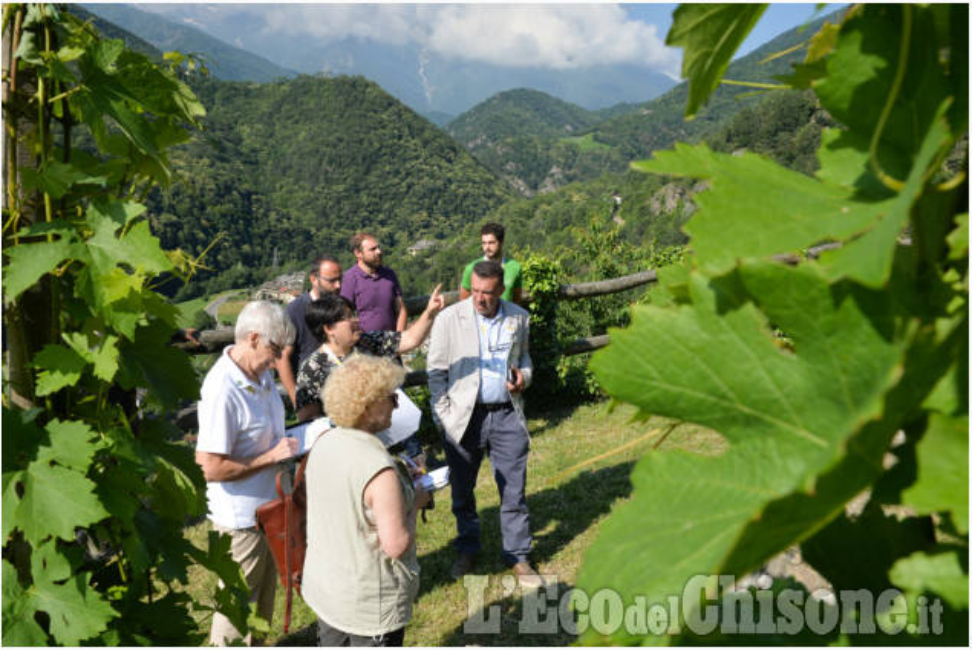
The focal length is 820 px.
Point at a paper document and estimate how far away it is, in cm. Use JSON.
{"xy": [401, 421], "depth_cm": 365.0}
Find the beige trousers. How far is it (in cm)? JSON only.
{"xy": [254, 577], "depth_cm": 334.8}
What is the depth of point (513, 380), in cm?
414.2
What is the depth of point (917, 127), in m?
1.42
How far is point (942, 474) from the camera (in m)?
1.39
